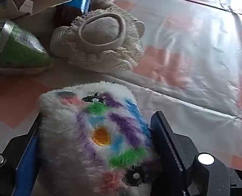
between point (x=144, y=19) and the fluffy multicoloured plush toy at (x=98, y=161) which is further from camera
point (x=144, y=19)
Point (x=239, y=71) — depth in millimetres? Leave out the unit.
226
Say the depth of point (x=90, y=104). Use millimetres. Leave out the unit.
107
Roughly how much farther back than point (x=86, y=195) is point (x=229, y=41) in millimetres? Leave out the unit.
189
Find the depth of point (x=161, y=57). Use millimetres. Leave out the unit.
238
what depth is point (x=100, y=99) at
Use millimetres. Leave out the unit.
112
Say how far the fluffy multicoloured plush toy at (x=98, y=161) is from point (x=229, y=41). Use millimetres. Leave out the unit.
264
